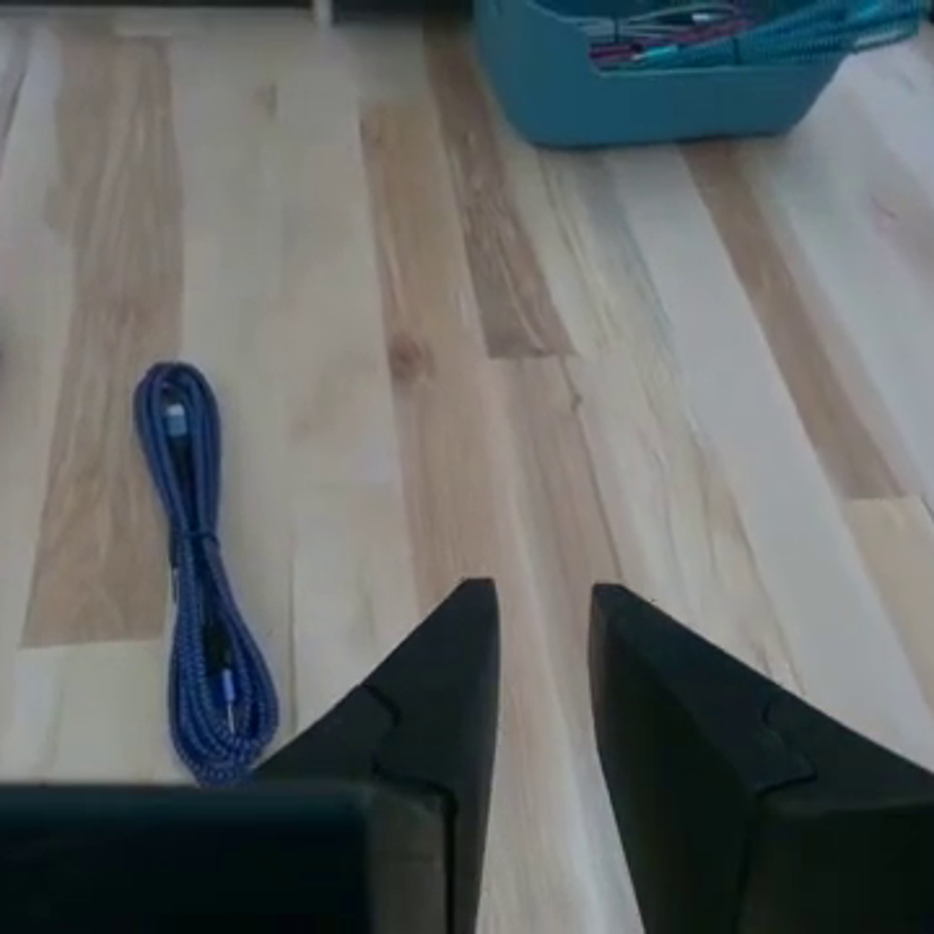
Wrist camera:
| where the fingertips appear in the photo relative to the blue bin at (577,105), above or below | below |
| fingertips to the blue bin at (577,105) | 37.7cm |
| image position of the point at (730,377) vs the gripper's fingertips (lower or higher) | higher |
